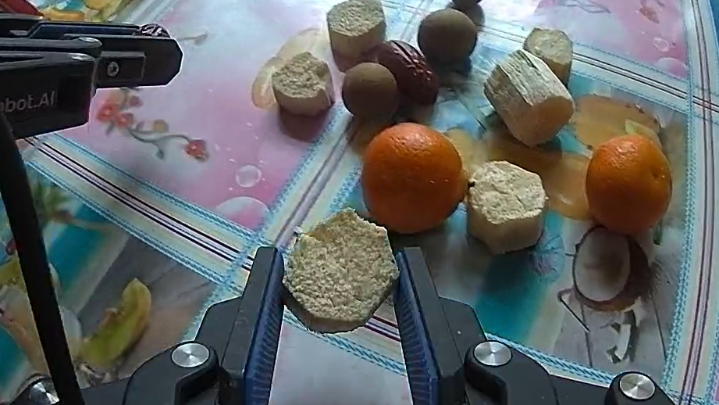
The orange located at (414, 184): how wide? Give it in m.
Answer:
0.032
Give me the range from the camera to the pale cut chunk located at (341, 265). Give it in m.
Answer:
0.114
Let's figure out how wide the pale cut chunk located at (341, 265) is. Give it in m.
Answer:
0.026
